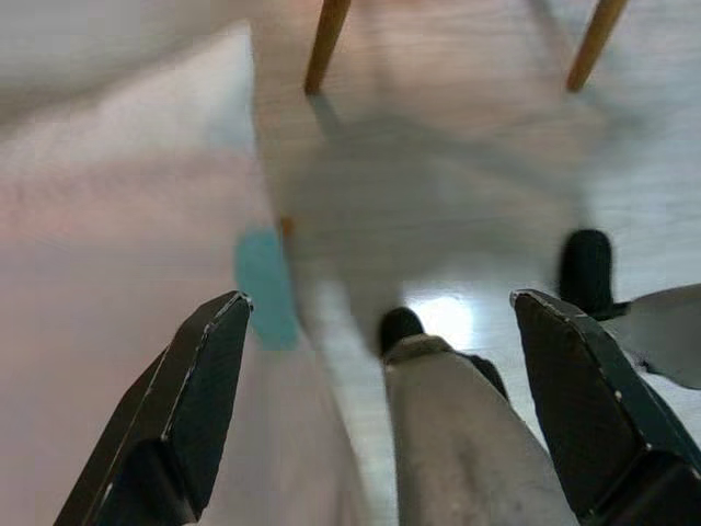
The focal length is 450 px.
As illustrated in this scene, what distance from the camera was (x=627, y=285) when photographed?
608 mm

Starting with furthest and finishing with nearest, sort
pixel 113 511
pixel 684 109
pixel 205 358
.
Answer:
pixel 684 109
pixel 205 358
pixel 113 511

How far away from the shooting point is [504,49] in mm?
584

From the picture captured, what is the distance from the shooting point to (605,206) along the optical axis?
602 millimetres

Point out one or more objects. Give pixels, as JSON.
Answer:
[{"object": "pale pink pillow", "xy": [121, 252]}]

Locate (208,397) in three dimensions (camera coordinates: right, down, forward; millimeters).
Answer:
(-26, 24, 81)

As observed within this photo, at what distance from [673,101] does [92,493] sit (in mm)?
734

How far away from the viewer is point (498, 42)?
0.58 m

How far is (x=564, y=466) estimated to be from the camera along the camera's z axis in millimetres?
84

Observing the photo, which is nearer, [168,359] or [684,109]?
[168,359]

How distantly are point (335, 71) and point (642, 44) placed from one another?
39.9cm

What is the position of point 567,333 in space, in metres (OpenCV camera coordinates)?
(0.041, 0.014, 0.085)

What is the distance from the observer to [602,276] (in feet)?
1.98

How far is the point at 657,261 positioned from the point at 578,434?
644 millimetres

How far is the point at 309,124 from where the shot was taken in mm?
588

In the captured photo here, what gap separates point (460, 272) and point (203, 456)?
0.56 meters

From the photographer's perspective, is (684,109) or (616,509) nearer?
(616,509)

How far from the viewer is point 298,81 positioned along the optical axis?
0.58m
